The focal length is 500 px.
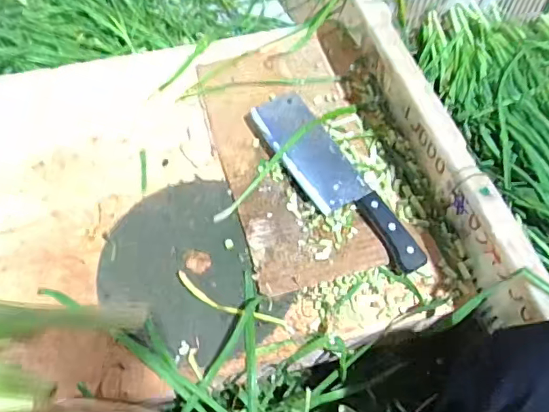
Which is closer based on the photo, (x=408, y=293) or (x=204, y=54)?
(x=408, y=293)

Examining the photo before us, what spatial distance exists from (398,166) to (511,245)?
18.3 cm

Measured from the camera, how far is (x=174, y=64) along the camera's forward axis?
678 millimetres

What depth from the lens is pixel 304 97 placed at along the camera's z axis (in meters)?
0.63

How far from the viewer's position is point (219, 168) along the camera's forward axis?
59.1 centimetres

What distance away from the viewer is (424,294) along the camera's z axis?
512 mm

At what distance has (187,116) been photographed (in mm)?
629

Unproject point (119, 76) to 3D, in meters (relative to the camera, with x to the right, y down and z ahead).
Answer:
(-0.205, -0.172, 0.664)

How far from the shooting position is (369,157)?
59.5cm

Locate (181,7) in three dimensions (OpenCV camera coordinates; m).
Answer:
(-0.181, -0.388, 0.974)

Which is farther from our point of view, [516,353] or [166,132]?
[166,132]

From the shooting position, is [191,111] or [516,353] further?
[191,111]

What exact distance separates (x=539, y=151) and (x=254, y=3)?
2.357 feet

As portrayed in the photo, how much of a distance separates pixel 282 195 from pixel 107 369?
25.5 centimetres

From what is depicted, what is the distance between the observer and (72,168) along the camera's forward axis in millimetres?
592

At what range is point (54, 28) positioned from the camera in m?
0.82

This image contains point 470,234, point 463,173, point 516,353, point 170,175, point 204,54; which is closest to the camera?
point 516,353

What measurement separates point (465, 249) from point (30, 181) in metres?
0.50

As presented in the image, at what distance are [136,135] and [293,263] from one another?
26.0cm

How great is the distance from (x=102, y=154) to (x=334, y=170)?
0.28 m

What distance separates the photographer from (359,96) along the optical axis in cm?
64.1

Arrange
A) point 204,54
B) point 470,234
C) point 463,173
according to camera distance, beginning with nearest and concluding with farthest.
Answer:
1. point 463,173
2. point 470,234
3. point 204,54

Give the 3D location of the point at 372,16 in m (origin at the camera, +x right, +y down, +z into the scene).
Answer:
(0.115, -0.221, 0.575)
